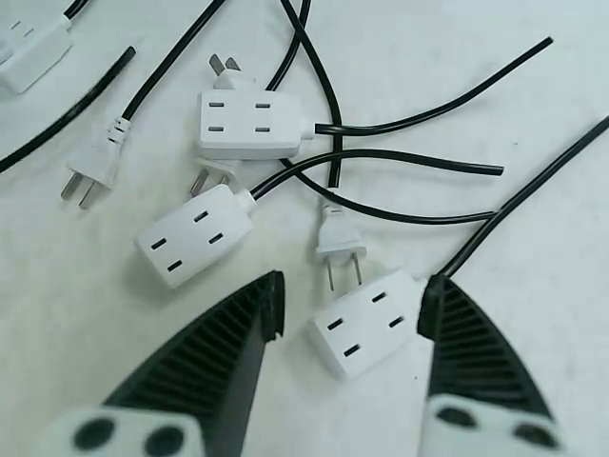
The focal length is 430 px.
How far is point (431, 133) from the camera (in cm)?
23.1
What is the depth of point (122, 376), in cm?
19.6
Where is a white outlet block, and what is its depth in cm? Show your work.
Location: (366, 323)
Endpoints: (356, 289), (394, 352)
Size in pixels = √((394 − 356)² + (352 − 289)²) = 74 px
Actual size ≈ 2.9 cm
Distance from the camera = focal length × actual size ÷ size in pixels = 430 × 2.9 ÷ 74 = 16.9 cm
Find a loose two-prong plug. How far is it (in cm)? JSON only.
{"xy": [340, 238], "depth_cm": 20.0}
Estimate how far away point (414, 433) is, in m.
0.18
